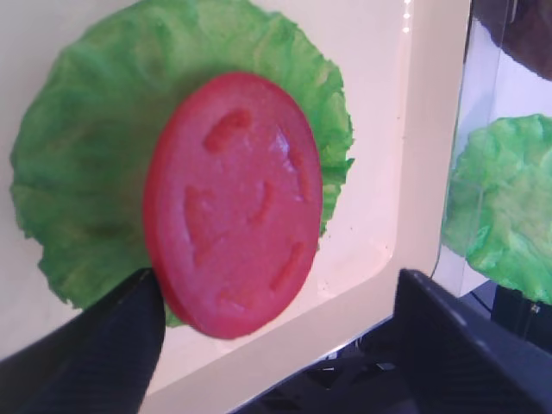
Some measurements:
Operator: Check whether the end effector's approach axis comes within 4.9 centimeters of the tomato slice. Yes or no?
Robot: yes
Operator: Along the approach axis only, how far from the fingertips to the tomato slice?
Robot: roughly 0.7 centimeters
